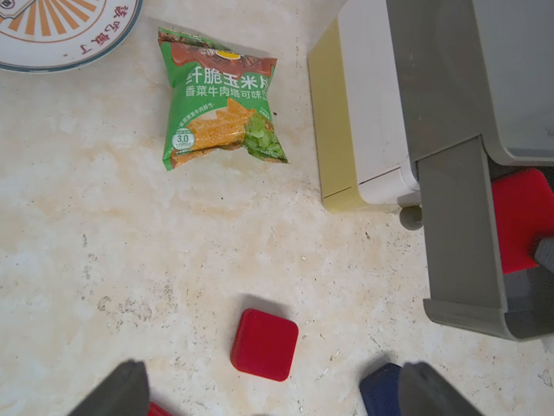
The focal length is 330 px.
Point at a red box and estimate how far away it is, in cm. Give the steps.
Position in the image: (267, 334)
Edge pixels: (235, 337), (293, 352)
Apparent size = √((293 − 235)² + (352 − 337)²) = 60 px
True size ≈ 6.0 cm
Distance = focal length × true size / apparent size = 330 × 6.0 / 60 = 33.0 cm
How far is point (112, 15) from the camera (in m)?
0.33
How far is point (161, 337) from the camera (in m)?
0.31
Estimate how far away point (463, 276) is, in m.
0.21
